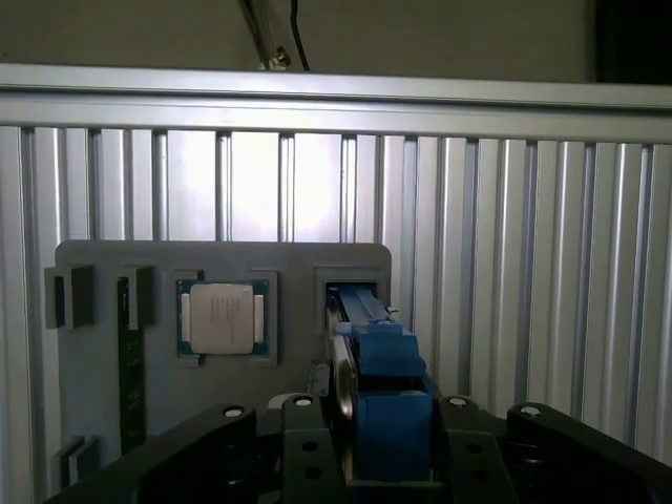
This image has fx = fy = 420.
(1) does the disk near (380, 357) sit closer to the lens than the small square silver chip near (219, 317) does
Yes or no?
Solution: yes
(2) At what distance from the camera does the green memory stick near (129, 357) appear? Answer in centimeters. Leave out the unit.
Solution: 24.5
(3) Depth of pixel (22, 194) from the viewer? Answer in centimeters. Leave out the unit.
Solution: 25.5
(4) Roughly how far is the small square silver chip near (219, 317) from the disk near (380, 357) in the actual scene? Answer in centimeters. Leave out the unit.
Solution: 14.7
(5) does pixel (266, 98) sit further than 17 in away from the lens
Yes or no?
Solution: no
